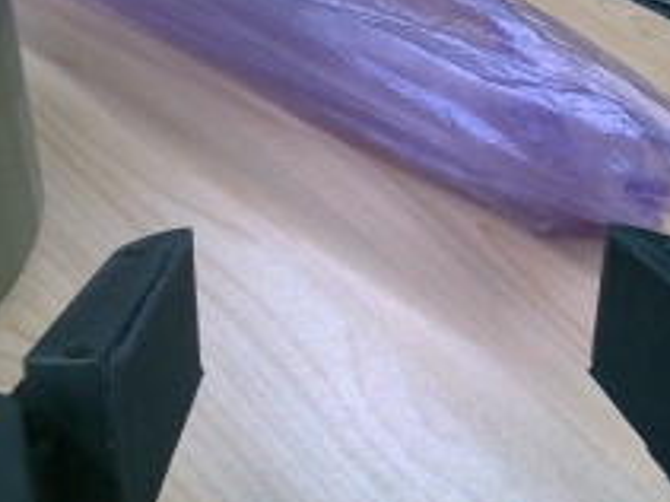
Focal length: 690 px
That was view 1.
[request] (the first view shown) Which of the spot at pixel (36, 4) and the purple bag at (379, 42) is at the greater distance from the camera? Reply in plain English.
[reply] the spot at pixel (36, 4)
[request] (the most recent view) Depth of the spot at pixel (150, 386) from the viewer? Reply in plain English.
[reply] Looks like 78 millimeters.
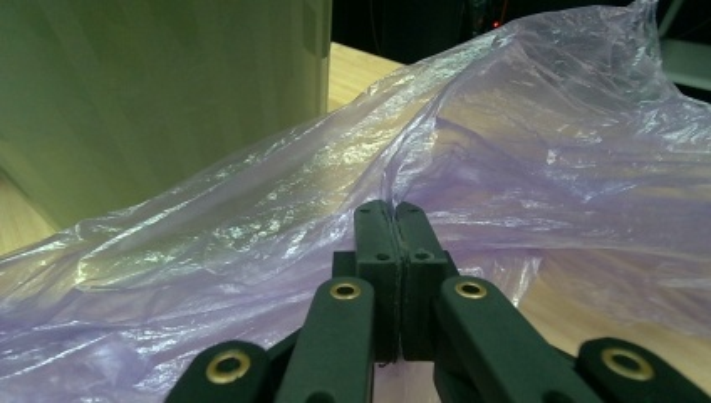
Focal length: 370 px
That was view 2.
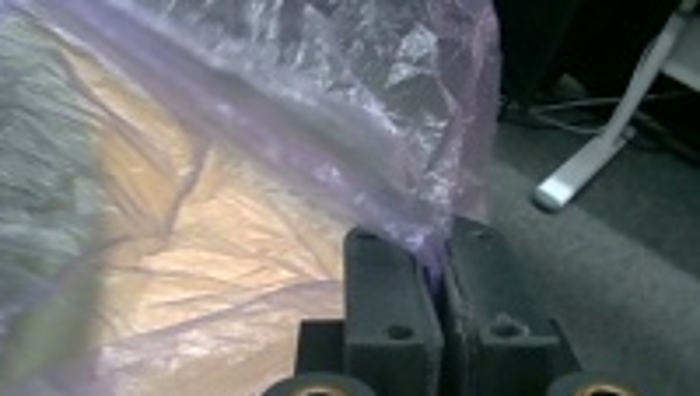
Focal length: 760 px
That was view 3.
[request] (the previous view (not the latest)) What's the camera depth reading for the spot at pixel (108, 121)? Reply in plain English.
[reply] 175 millimeters from the camera.
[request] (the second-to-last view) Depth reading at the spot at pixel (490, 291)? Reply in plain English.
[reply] I'd estimate 68 millimeters.
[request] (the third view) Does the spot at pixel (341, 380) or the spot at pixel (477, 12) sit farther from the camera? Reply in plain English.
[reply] It would be the spot at pixel (477, 12).
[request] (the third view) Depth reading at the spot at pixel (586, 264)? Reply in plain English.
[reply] I'd say 1539 millimeters.
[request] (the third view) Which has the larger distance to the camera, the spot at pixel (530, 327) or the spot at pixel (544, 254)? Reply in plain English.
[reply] The spot at pixel (544, 254) is the farther one.
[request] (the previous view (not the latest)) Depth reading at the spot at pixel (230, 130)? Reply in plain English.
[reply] Roughly 223 millimeters.
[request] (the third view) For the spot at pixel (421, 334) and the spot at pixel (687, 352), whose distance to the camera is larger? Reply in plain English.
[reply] The farther one is the spot at pixel (687, 352).
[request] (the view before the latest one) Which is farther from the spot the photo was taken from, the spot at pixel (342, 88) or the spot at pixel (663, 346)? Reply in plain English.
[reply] My answer is the spot at pixel (342, 88).
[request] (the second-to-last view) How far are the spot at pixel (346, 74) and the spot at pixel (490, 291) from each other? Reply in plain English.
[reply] 440 millimeters or so.
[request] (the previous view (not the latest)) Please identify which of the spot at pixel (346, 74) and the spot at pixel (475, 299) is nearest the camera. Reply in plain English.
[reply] Pretty sure it's the spot at pixel (475, 299).
